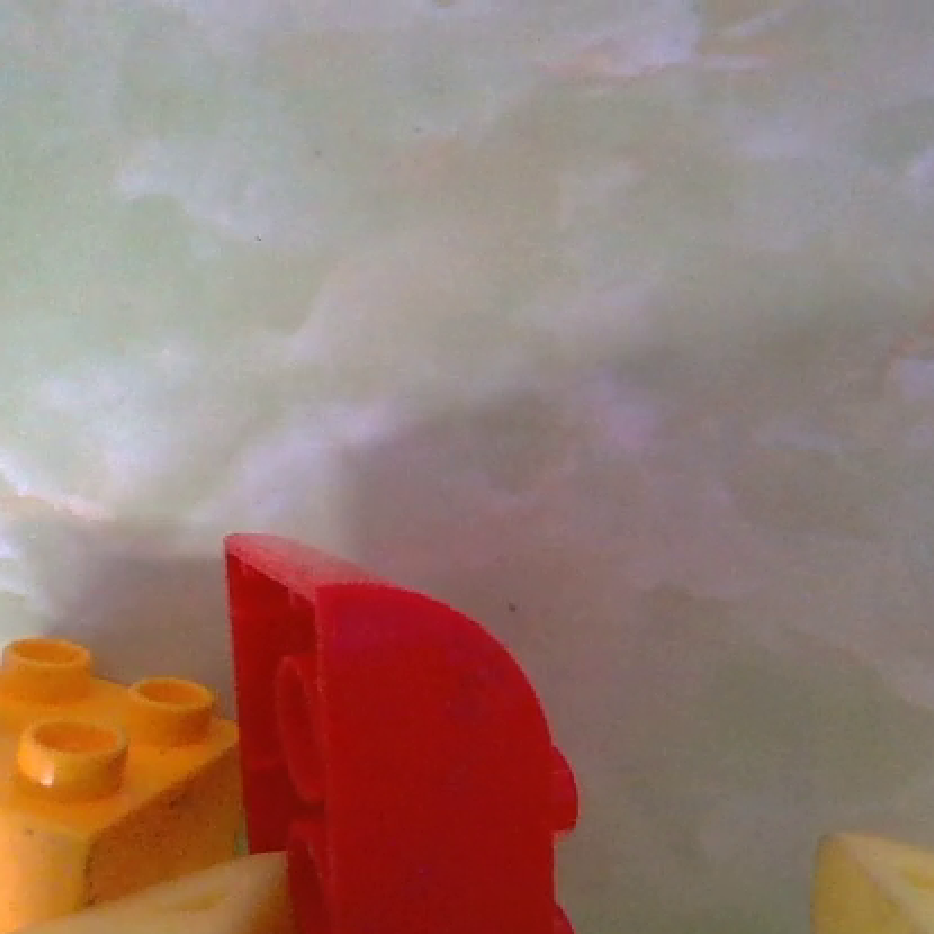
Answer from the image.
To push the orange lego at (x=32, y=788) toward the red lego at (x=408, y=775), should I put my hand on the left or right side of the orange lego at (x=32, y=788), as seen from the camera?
Left.
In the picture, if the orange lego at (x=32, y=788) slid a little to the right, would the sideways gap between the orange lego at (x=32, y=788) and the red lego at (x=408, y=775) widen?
No.
